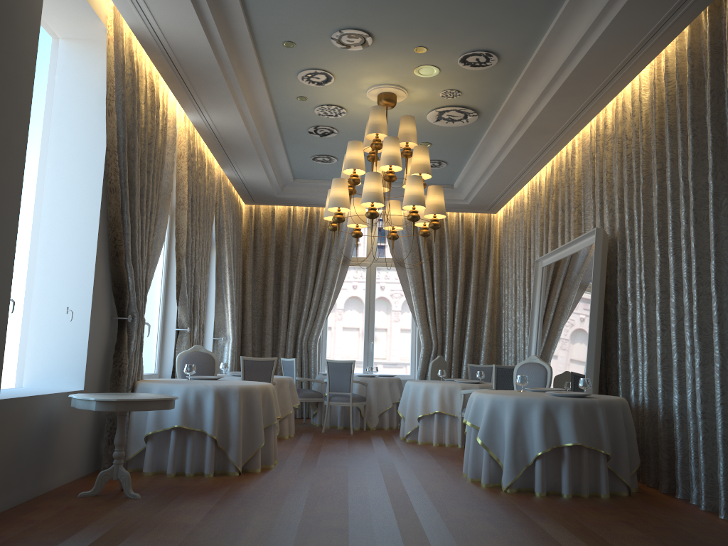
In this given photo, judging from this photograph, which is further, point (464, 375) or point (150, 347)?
point (464, 375)

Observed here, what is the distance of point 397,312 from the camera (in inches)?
749

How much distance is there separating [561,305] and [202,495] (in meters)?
5.00

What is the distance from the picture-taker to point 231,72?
22.2ft

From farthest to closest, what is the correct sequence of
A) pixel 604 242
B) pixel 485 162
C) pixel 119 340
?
1. pixel 485 162
2. pixel 604 242
3. pixel 119 340

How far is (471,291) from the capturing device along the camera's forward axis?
1219 cm

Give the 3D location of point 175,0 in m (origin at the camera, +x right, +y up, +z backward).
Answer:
(-1.59, 2.30, -5.31)

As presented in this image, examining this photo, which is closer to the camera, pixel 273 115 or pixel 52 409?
pixel 52 409

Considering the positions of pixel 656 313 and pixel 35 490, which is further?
pixel 656 313

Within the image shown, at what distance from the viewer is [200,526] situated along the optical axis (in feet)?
13.5

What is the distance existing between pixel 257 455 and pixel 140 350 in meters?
1.58

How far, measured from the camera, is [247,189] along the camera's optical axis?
1123cm

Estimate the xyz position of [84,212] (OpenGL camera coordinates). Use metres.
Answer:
(-2.57, 0.56, -5.80)

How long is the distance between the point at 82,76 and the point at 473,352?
840 centimetres

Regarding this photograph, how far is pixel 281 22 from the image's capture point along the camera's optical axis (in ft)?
20.0

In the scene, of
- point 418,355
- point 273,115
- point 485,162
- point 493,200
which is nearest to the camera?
point 273,115

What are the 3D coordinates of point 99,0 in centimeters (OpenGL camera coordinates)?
(-236, 243, -563)

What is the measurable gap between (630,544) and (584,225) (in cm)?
480

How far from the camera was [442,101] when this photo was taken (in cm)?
782

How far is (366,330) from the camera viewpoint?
41.0 feet

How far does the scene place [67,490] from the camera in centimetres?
502

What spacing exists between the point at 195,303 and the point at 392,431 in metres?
3.72

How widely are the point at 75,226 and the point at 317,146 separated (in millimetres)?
4578
